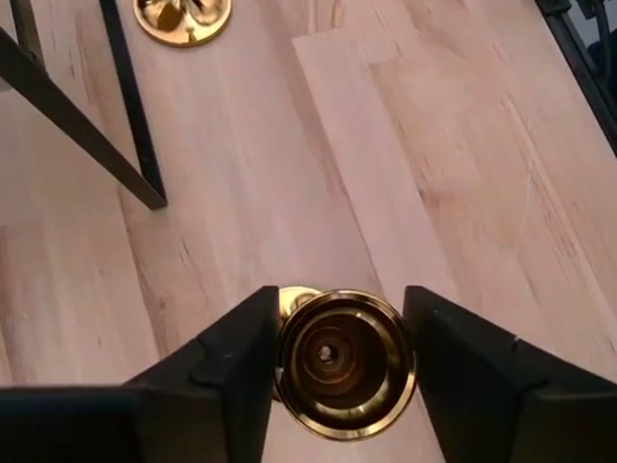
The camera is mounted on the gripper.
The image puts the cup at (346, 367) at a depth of 11 centimeters.
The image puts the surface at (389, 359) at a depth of 10 centimeters.
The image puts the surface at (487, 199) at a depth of 29 centimeters.
